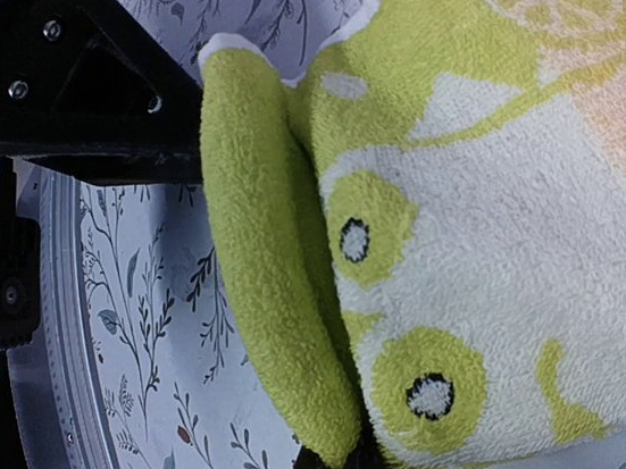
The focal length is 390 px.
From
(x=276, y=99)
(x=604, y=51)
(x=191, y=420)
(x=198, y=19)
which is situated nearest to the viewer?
(x=604, y=51)

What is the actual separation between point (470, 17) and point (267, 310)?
0.085 meters

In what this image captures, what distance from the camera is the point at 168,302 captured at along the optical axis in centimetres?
16.9

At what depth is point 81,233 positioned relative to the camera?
0.262 metres

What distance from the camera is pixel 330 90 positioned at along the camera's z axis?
9.7 cm

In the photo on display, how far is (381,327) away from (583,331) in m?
0.042

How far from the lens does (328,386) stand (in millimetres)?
79

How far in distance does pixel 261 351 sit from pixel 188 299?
3.46 inches

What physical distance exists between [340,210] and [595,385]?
0.066 metres

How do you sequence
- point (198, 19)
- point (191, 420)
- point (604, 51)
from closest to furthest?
point (604, 51)
point (191, 420)
point (198, 19)

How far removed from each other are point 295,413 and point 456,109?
0.077 m

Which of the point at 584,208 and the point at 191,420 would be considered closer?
the point at 584,208

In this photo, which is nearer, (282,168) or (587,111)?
(587,111)

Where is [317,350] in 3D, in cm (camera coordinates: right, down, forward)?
(0.1, 2.5, 8.1)

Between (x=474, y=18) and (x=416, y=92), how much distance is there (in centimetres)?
2.5

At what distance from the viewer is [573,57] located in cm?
6.8

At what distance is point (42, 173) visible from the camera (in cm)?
38.2

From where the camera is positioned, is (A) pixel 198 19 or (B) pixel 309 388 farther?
(A) pixel 198 19

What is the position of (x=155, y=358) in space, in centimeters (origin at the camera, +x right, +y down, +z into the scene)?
(-7.9, 6.1, 17.5)

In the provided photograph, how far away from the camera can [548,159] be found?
0.071 metres

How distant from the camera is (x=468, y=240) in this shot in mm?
76

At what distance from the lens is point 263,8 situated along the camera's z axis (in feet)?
0.497

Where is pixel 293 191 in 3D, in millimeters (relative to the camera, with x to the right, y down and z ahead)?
(-5, -10, 93)
